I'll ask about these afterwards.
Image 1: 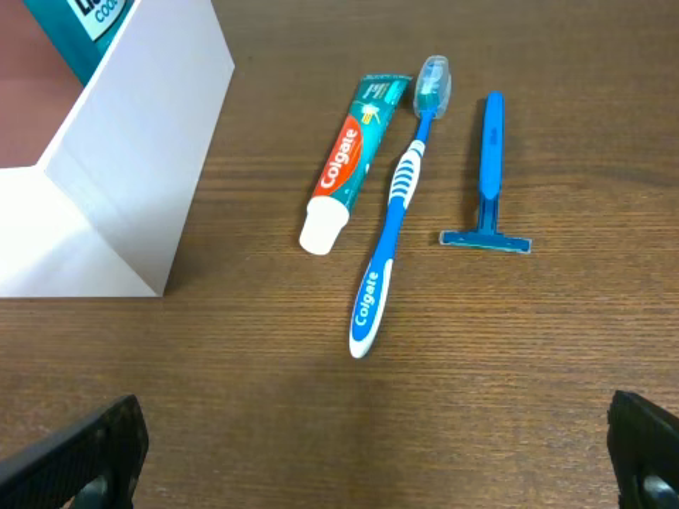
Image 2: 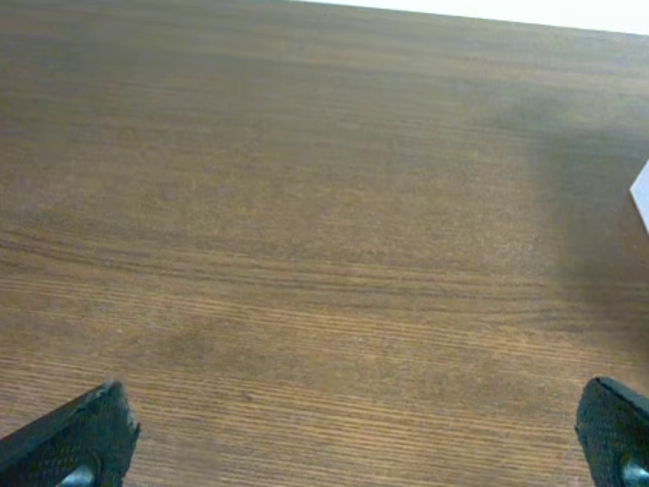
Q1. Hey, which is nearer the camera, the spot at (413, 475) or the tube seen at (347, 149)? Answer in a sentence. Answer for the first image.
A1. Between the spot at (413, 475) and the tube seen at (347, 149), the one closer to the camera is the spot at (413, 475).

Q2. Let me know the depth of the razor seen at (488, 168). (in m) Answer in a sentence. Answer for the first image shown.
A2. The estimated depth of the razor seen at (488, 168) from the camera is 0.233 m.

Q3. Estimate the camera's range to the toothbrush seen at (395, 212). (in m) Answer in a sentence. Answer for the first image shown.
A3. The estimated depth of the toothbrush seen at (395, 212) from the camera is 0.235 m.

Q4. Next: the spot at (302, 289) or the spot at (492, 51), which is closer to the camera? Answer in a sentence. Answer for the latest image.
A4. Between the spot at (492, 51) and the spot at (302, 289), the nearer to the camera turns out to be the spot at (302, 289).

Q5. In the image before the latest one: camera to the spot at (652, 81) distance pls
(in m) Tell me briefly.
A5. The depth of the spot at (652, 81) is 0.273 m.

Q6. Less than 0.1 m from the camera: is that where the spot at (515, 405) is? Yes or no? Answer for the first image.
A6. No

